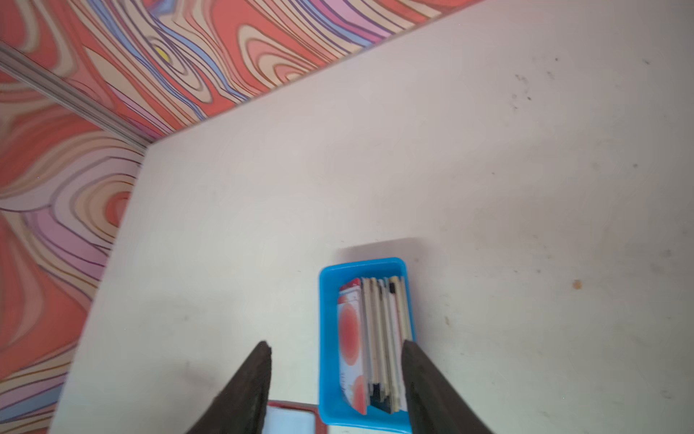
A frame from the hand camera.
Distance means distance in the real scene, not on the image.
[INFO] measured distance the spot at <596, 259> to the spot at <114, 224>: 87.3cm
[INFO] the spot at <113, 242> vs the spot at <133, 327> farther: the spot at <113, 242>
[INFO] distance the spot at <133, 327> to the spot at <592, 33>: 76.7cm
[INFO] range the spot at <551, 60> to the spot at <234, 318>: 50.5cm
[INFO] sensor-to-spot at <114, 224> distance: 61.0cm
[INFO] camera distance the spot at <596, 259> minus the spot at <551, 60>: -7.5cm
